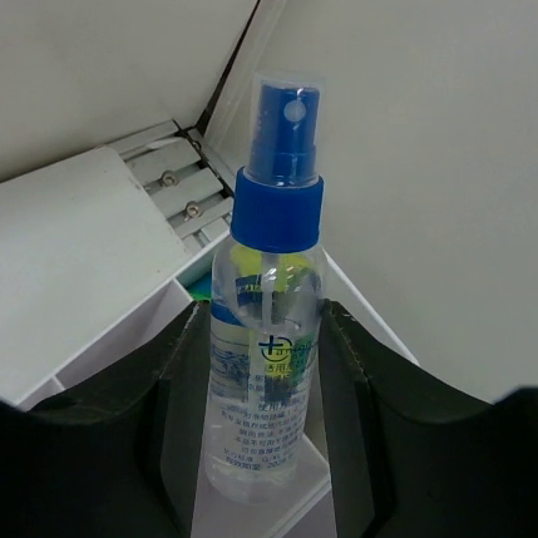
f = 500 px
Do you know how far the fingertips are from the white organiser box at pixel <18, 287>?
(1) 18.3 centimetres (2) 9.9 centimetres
(1)
